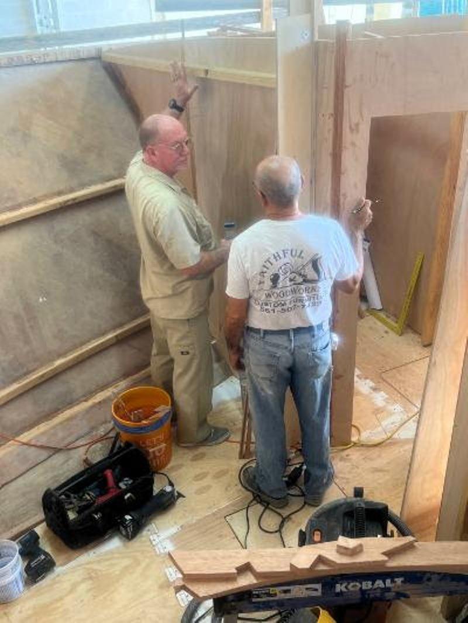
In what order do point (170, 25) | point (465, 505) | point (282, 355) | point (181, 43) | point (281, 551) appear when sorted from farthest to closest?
point (170, 25)
point (181, 43)
point (282, 355)
point (465, 505)
point (281, 551)

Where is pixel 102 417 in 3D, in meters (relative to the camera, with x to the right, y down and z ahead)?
(-0.80, 0.64, 3.18)

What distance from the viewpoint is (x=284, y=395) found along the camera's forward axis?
8.00 ft

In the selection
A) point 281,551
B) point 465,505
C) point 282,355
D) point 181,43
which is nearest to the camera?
point 281,551

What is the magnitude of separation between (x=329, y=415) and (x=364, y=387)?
2.98ft

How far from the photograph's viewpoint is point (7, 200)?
2.99 m

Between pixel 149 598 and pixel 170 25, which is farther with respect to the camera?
pixel 170 25

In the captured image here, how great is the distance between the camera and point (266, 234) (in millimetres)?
2041

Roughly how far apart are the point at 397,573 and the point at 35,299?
7.82 ft

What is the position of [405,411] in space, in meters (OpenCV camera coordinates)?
(1.07, 0.62, 3.26)

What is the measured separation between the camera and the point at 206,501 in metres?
2.74

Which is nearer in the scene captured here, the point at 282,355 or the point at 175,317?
the point at 282,355

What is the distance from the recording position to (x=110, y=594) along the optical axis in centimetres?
231

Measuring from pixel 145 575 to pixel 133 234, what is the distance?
79.9 inches

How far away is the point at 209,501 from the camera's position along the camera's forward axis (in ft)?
8.97

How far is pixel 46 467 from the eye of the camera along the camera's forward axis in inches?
115

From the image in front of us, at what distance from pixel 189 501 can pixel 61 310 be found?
1319 mm

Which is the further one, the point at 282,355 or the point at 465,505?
the point at 282,355

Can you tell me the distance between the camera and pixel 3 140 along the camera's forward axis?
10.1 ft

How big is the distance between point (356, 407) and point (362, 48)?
2096 mm

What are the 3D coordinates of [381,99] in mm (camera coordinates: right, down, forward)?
(602, -868, 2148)

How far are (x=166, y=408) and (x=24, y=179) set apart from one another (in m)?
1.57

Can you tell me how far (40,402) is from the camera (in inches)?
118
